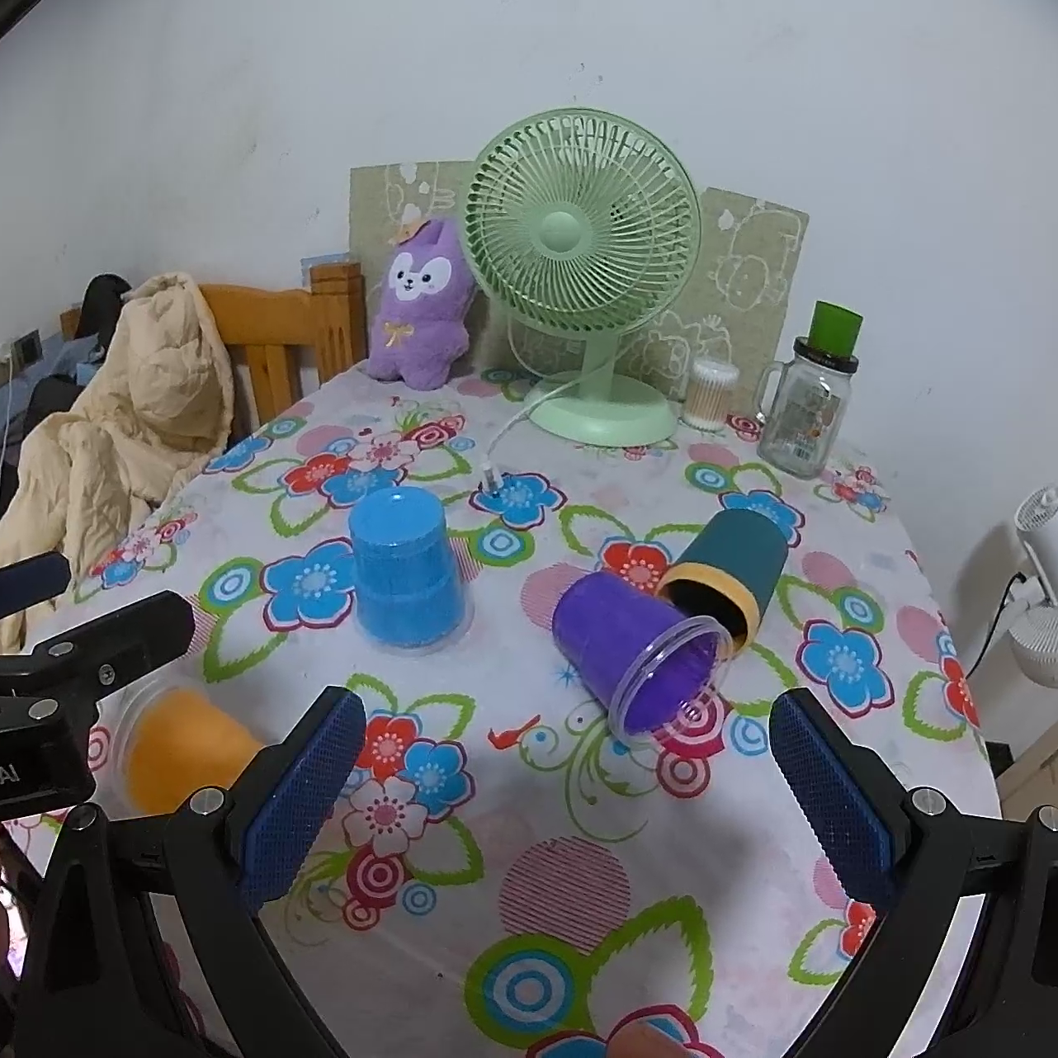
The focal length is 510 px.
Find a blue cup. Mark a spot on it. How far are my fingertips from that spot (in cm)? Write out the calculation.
Where the fingertips would meet: pixel (570, 690), depth ≈ 12.9 cm
Blue cup: pixel (404, 568), depth ≈ 25.2 cm
Forward = object depth - fingertip depth = 25.2 - 12.9 = 12.3 cm
Right of the fingertips ≈ -8.4 cm
Down from the fingertips ≈ -2.7 cm
Straight-line distance = √(forward² + right² + down²) = √(12.3² + (-8.4)² + (-2.7)²) = 15.1 cm
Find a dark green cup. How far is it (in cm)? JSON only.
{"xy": [723, 572], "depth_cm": 28.4}
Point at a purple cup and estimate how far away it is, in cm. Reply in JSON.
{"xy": [632, 646], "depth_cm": 22.8}
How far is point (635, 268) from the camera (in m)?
0.370
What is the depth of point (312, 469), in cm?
42.9
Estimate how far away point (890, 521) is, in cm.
46.5
